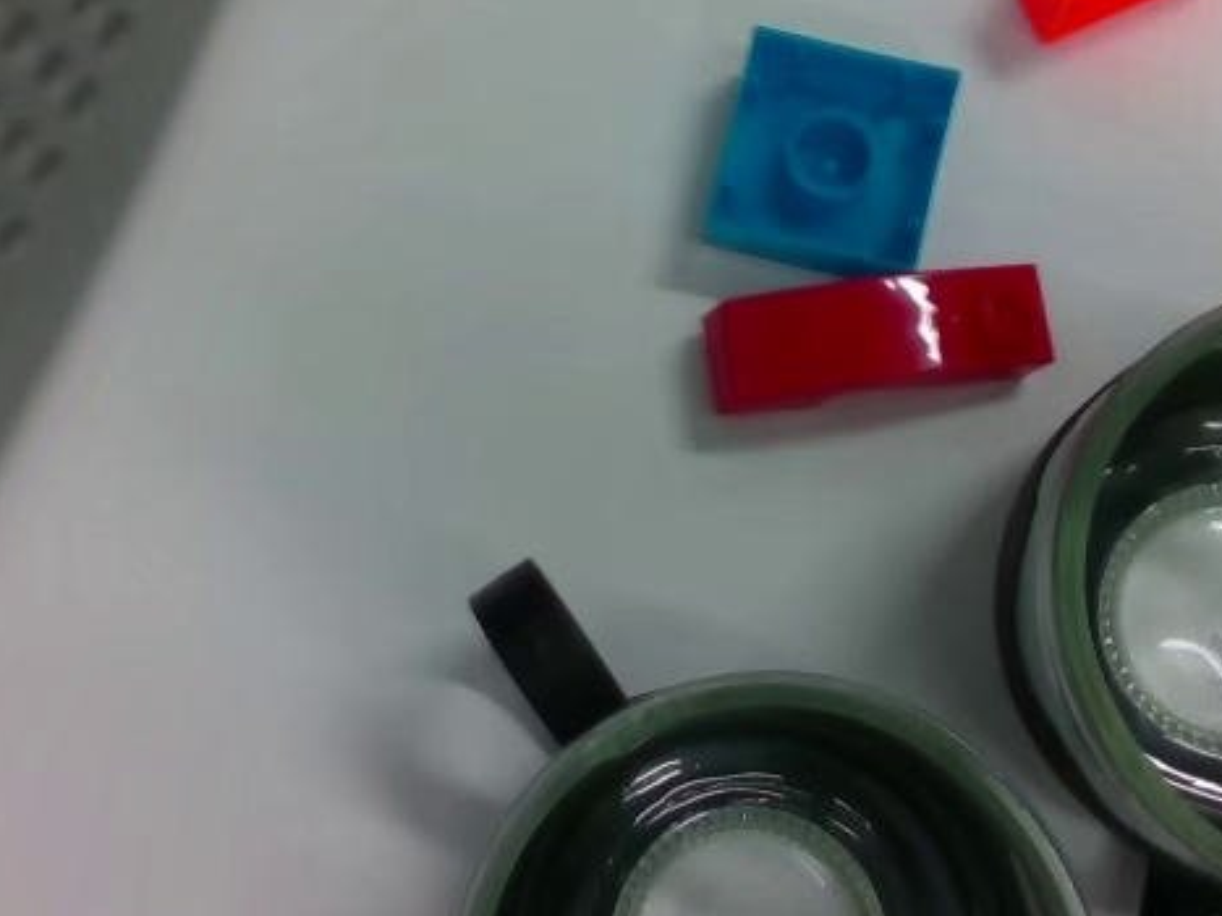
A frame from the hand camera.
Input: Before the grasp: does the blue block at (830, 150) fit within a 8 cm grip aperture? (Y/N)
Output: Y.
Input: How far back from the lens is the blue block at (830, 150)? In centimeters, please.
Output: 24.0 cm.
